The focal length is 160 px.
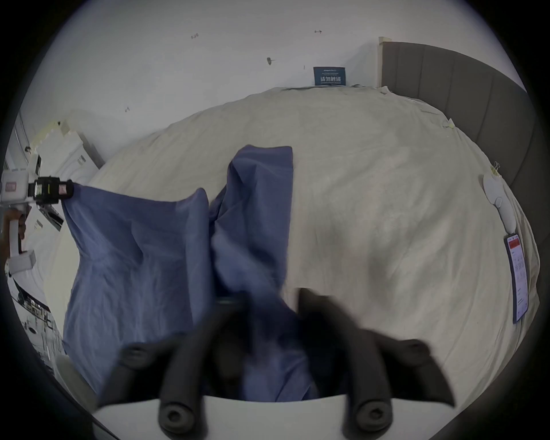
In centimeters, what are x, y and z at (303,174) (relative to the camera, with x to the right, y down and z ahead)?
(3.8, -6.2, 21.1)

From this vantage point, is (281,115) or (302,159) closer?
(302,159)

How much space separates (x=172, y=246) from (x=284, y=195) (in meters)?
0.138

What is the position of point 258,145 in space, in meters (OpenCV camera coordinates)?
(-0.031, -0.137, 0.277)

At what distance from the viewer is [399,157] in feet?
0.657

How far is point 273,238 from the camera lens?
0.458 ft

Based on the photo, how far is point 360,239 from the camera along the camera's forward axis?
151mm

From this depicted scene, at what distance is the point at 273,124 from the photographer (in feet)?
1.072

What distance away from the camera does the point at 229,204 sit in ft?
0.563

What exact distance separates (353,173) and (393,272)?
0.135 m

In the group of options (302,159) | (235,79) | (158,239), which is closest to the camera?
(158,239)

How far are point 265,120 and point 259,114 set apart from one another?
0.070m

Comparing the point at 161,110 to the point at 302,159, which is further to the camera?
the point at 161,110

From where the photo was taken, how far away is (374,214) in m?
0.161

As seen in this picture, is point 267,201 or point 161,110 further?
point 161,110

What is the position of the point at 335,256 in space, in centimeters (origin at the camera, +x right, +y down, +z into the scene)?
(5.8, 3.5, 14.7)

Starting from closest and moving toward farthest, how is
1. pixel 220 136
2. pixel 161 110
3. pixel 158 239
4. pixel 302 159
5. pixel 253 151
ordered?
pixel 158 239 < pixel 253 151 < pixel 302 159 < pixel 220 136 < pixel 161 110

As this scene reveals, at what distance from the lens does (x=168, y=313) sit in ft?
0.392

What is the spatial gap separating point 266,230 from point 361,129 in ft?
0.929

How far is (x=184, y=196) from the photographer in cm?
23.4

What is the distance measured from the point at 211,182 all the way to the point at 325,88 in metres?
0.744

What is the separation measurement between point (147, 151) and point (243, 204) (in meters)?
0.611

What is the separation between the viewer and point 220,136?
0.345m
